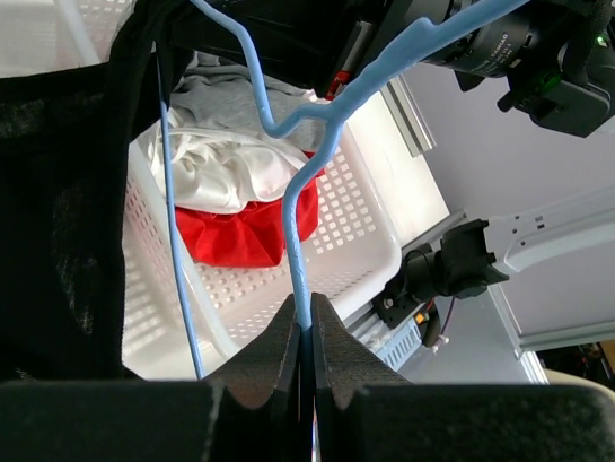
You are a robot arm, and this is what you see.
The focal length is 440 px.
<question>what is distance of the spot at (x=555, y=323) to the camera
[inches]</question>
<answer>33.1 in</answer>
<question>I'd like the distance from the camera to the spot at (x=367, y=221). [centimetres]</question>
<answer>48.8 cm</answer>
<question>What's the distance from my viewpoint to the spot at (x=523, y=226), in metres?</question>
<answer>0.512 m</answer>
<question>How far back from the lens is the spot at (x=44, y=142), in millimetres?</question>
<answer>321 mm</answer>
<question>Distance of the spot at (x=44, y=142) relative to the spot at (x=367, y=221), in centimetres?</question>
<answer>31.0 cm</answer>
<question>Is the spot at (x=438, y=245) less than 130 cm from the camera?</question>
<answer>yes</answer>
